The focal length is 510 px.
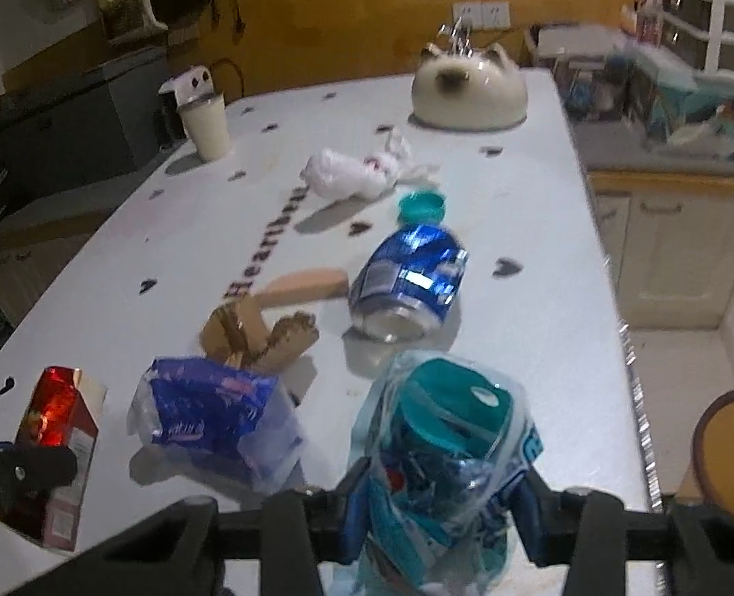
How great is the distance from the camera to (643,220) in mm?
1086

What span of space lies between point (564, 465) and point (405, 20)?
1.54m

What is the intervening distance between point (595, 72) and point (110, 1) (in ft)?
5.49

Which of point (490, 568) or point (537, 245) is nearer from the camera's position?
point (490, 568)

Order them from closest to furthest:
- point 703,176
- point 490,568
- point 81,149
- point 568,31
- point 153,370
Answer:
point 490,568 → point 153,370 → point 703,176 → point 568,31 → point 81,149

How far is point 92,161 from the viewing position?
1.57m

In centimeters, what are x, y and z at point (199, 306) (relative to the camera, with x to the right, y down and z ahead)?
(-17.4, 0.6, 50.4)

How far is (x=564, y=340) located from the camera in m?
0.37

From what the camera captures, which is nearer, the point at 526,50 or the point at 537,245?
the point at 537,245

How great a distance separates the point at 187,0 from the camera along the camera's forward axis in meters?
1.48

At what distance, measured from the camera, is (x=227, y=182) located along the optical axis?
2.415 feet

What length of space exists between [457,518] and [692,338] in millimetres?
1477

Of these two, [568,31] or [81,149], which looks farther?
[81,149]

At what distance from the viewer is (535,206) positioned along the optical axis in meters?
0.52

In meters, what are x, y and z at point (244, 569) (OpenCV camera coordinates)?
(-0.081, 0.163, 0.274)

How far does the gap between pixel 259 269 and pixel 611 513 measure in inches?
19.17

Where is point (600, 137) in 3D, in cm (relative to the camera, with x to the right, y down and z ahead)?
(55.6, -41.0, 110.8)

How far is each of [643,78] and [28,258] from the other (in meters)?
2.11

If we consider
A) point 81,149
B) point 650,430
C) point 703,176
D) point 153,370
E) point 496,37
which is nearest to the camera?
point 153,370

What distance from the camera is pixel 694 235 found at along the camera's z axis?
1.07 metres

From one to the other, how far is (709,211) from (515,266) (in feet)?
2.98

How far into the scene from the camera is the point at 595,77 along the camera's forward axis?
110.5 centimetres

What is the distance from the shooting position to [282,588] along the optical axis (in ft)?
0.20
